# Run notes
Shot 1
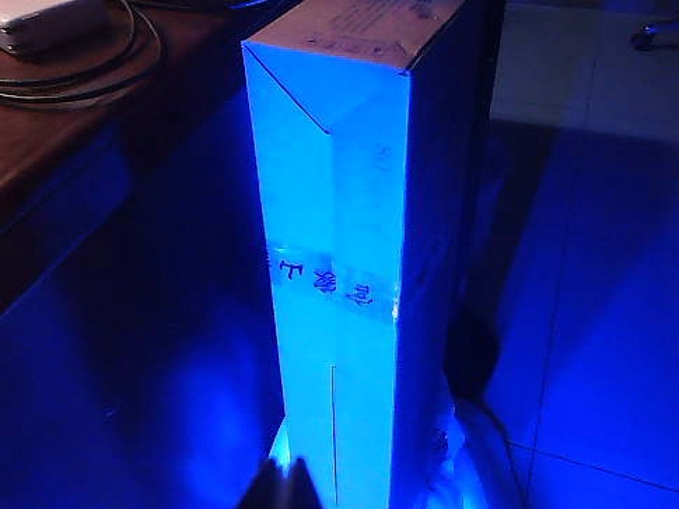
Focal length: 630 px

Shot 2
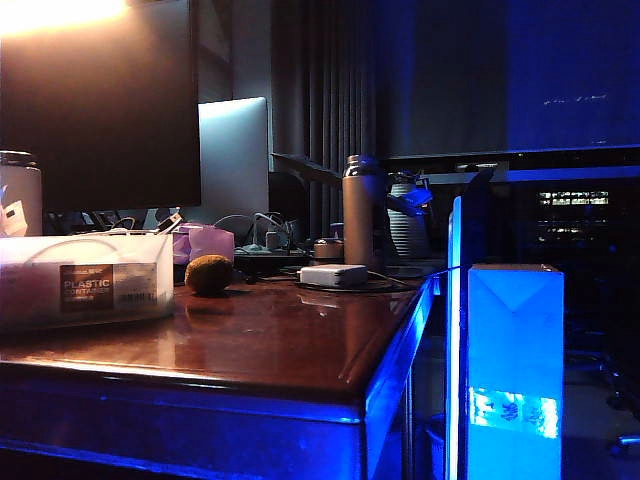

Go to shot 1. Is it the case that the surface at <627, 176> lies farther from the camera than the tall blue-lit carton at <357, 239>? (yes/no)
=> Yes.
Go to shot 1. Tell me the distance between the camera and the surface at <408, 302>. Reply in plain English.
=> The estimated depth of the surface at <408, 302> from the camera is 0.49 m.
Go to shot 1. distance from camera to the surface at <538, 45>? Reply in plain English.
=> The depth of the surface at <538, 45> is 2.30 m.
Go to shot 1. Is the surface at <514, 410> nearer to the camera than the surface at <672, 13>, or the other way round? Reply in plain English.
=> Measured from the camera, the closer of the surface at <672, 13> and the surface at <514, 410> is the surface at <514, 410>.
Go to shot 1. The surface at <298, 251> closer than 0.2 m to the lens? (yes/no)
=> No.
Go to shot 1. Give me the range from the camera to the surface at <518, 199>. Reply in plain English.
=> The surface at <518, 199> lies at roughly 1.59 m from the camera.
